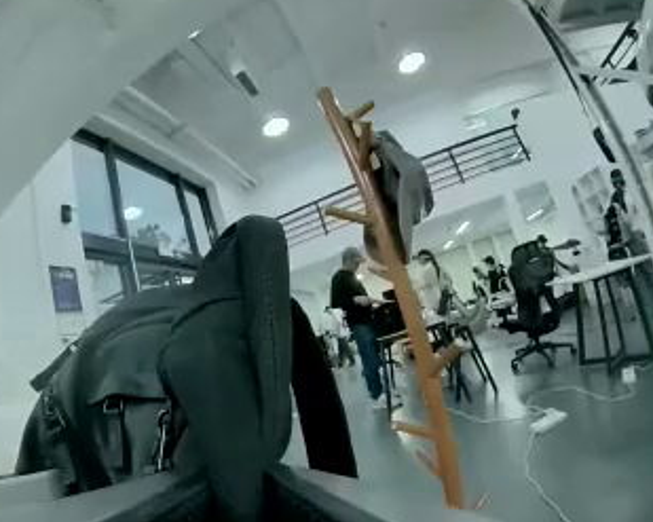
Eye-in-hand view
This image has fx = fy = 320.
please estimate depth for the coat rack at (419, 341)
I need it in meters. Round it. Around 0.54 m.
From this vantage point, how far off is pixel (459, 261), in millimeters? Around 5827 mm.
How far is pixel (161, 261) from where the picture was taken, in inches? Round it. Around 160 in.
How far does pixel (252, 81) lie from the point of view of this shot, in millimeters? Around 4378 mm.
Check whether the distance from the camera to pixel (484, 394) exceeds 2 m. Yes.
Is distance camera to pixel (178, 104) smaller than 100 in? No.
